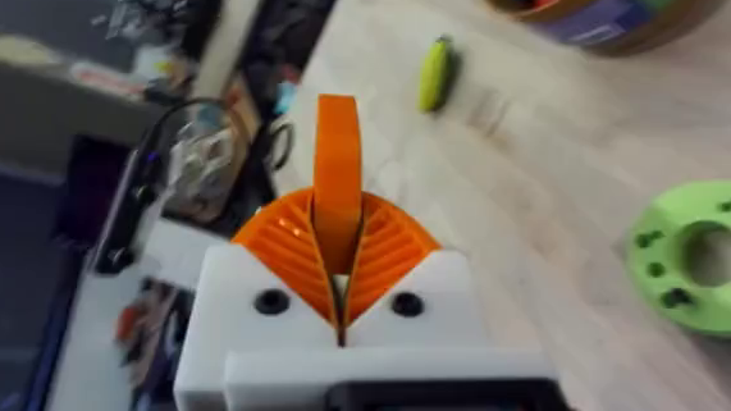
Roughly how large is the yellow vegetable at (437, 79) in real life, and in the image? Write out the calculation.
True span: about 9.2 cm
Opposite edges: (431, 112), (446, 34)
Span in pixels = sqrt((446 - 431)^2 + (112 - 34)^2) = 79 px
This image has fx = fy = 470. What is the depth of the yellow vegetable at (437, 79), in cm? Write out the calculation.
Distance = focal length * true span / span in pixels = 470 * 9.2 / 79 = 54.7 cm
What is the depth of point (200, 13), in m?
2.60
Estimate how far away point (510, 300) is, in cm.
39.4
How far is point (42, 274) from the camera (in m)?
2.35
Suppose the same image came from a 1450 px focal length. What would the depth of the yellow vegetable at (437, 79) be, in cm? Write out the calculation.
Distance = focal length * true span / span in pixels = 1450 * 9.2 / 79 = 168.9 cm
